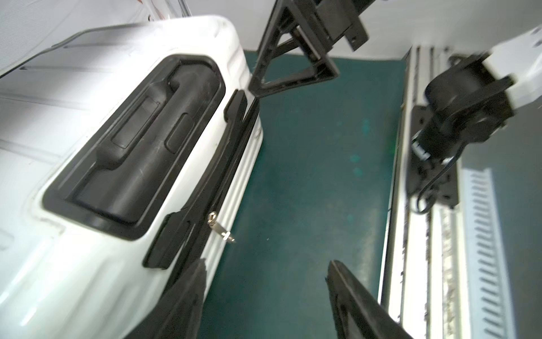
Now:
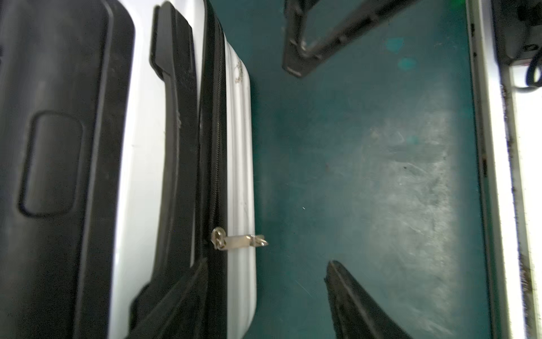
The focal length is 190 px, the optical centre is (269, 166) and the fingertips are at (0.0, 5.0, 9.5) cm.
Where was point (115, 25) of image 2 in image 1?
[217, 90]
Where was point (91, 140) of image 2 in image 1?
[192, 131]
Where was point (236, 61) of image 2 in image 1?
[259, 127]
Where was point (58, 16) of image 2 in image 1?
[204, 80]
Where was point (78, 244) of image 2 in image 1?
[169, 168]
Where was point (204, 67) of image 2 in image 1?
[243, 123]
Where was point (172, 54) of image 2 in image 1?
[237, 111]
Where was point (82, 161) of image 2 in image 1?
[185, 136]
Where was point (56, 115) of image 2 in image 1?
[189, 116]
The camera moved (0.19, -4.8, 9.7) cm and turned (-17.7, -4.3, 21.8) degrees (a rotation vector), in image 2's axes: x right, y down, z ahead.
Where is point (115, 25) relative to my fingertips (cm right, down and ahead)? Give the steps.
Match in image 1: (217, 90)
Lens distortion: small, but non-square pixels can throw off triangulation
Depth ≈ 10.6 cm
Right of the camera ≈ -8.6 cm
Down from the camera ≈ -7.4 cm
From the fingertips = (right, down, depth) - fingertips = (-8.6, -7.4, 10.6) - (0.0, 5.0, 9.5) = (-8.6, -12.4, 1.1) cm
Between the fingers? no
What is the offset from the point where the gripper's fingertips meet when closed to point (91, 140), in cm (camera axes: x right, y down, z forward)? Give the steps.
Match in image 1: (192, 131)
Lens distortion: small
Without the rotation = (192, 131) rotated by (17.7, 4.3, -21.8) degrees = (183, 100)
Parallax in x = 183 - 91 = 92 px
Pixels from centre = 183 - 269 = -86 px
Depth = (focal length * move right - pixels from centre * move ahead) / parallax = (190 * 0.19 - (-86) * 9.7) / 92 = (36.1 - (-834.2)) / 92 = 870.3 / 92 = 9.5 cm
Right of the camera = (x - centre x) * depth / focal length = (91 - 269) * 9.5 / 190 = -8.9 cm
Down from the camera = (y - centre y) * depth / focal length = (140 - 166) * 9.5 / 190 = -1.3 cm
From the fingertips = (right, down, depth) - fingertips = (-8.9, -1.3, 9.5) - (0.0, 5.0, 9.5) = (-8.9, -6.3, 0.0) cm
Between the fingers? no
